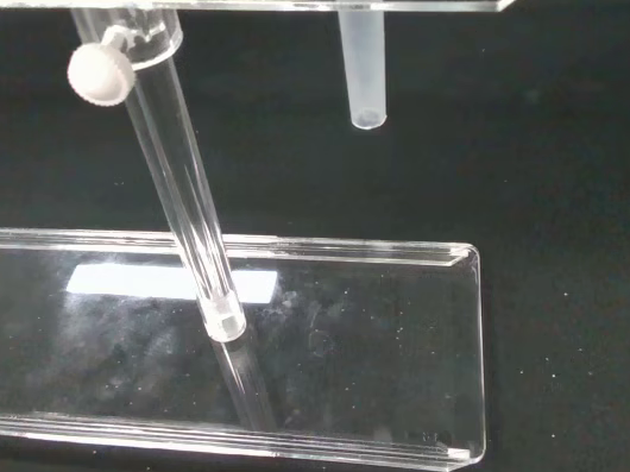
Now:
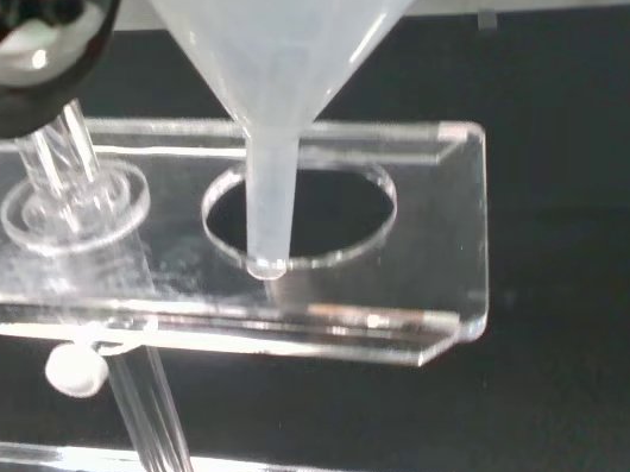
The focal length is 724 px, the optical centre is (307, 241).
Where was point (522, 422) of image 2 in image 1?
[539, 190]
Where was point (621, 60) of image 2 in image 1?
out of view
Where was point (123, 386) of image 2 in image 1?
[145, 117]
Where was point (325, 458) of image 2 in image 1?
[341, 231]
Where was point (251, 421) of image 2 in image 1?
[263, 201]
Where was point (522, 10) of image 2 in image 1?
out of view
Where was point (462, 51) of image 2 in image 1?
out of view
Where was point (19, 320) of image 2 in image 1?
out of view
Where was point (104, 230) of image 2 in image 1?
out of view
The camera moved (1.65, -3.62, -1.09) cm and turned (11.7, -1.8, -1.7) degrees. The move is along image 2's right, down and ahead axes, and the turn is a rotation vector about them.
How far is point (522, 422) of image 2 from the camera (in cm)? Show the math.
Same point in image 1: (539, 190)
Lens distortion: small
Without the rotation = (539, 190) rotated by (-11.7, 1.8, 1.7) degrees = (565, 346)
Disparity in y = 346 − 422 = -76 px
Pixels from centre = 346 − 241 = 105 px
Depth = (focal length × move down − pixels from centre × move ahead) / disparity = (724 × (-3.62) − 105 × (-1.09)) / (-76) = (-2620.88 − (-114.45)) / (-76) = -2506.43 / (-76) = 33.0 cm
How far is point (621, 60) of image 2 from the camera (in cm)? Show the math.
Same point in image 1: out of view, so can't triangulate
Depth by eye ≈ 61.4 cm
